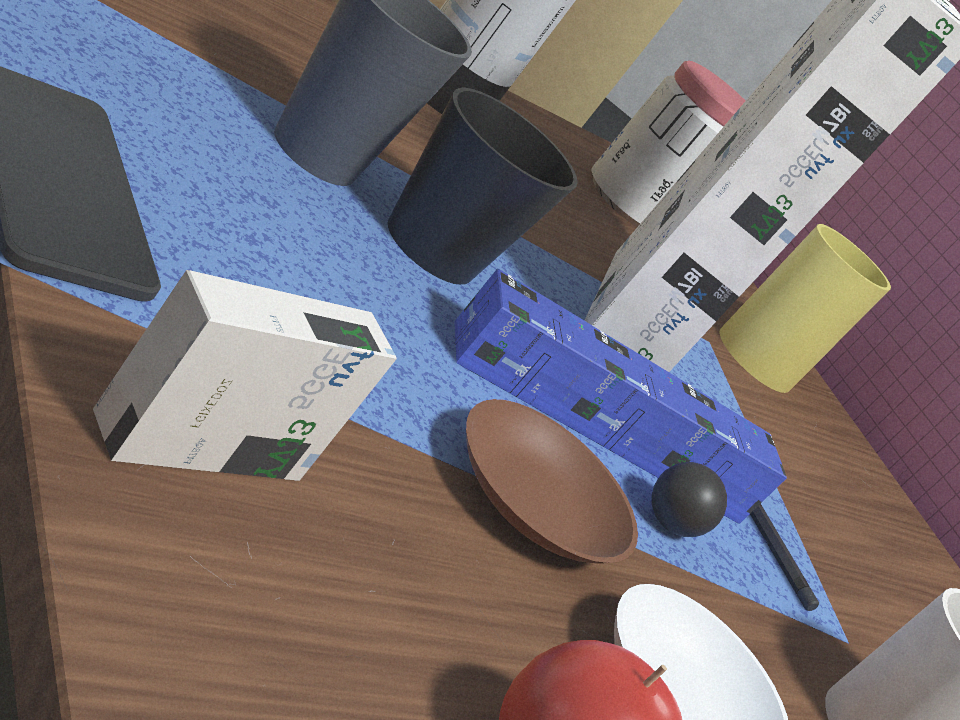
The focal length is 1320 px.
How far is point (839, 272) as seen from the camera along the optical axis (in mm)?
931

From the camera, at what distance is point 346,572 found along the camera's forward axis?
0.515 metres

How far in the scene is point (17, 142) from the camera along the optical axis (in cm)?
57.9

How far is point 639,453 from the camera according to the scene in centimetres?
73.6

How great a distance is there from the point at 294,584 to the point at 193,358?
95 millimetres

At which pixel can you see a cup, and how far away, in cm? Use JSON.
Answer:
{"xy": [477, 187], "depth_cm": 72.4}

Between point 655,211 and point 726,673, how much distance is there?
1.353 feet

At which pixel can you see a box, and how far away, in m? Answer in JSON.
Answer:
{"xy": [241, 380], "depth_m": 0.477}

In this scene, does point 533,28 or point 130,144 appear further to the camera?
point 533,28

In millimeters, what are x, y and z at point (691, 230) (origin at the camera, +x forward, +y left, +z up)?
(759, -122, 74)

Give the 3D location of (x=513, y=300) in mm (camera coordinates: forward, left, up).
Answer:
(696, -18, 31)

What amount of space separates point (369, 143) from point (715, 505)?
0.918 feet

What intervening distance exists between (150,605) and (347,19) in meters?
0.389

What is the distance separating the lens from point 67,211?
1.849ft

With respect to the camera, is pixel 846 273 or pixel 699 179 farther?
pixel 846 273

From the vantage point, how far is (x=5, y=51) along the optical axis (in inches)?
25.53

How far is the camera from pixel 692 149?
40.34 inches

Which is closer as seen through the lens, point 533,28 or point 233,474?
point 233,474

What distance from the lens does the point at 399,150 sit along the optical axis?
872 mm
